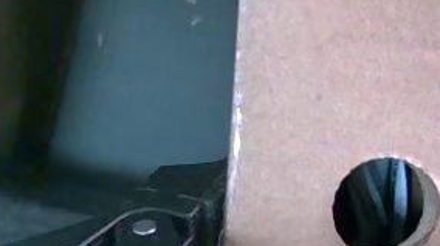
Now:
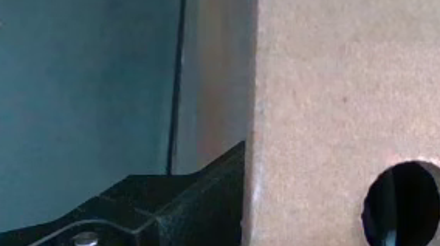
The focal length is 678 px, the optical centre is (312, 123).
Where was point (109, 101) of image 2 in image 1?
hidden
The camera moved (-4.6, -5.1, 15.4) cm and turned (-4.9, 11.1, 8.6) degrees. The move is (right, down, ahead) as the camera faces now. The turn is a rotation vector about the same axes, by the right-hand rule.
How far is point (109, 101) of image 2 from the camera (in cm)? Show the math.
In image 1: hidden, so can't triangulate
Depth by eye ~ 32.2 cm
